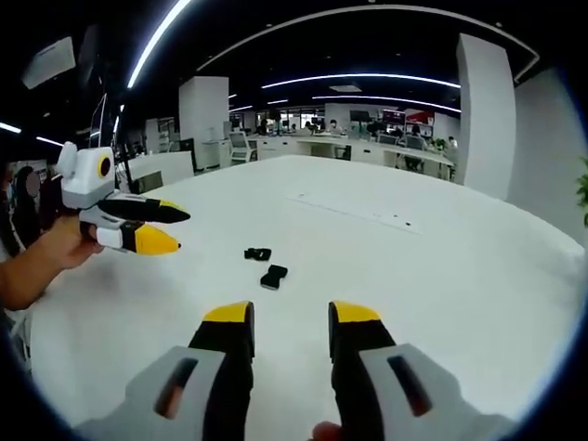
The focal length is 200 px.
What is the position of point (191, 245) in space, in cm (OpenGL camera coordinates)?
(-14.8, -3.6, -25.6)

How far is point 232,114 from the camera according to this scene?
504.2cm

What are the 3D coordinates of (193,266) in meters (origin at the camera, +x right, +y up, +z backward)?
(-0.123, -0.057, -0.214)

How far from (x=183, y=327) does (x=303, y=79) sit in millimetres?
5325

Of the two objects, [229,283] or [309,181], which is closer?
[229,283]

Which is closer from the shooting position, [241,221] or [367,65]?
[241,221]

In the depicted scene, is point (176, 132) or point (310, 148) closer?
point (310, 148)

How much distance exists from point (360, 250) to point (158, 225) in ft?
1.17

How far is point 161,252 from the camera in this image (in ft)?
0.55

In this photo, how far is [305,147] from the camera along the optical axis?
8.832 feet

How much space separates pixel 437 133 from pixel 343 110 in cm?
282.5

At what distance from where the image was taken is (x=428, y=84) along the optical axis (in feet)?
9.75

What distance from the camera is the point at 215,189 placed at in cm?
49.0

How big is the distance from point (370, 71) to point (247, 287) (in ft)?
15.87

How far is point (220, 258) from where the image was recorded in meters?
0.23

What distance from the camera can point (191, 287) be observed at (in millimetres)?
183

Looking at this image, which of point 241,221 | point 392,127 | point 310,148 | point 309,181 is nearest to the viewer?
point 241,221

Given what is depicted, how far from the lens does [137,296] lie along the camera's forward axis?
0.514 ft

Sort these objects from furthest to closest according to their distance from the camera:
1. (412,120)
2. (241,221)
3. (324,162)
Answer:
1. (412,120)
2. (324,162)
3. (241,221)

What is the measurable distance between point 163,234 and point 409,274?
27.7 cm

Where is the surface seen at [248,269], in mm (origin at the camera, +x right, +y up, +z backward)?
(-52, -56, -214)

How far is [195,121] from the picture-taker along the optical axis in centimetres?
367.7

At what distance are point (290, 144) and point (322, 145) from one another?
1.869 feet
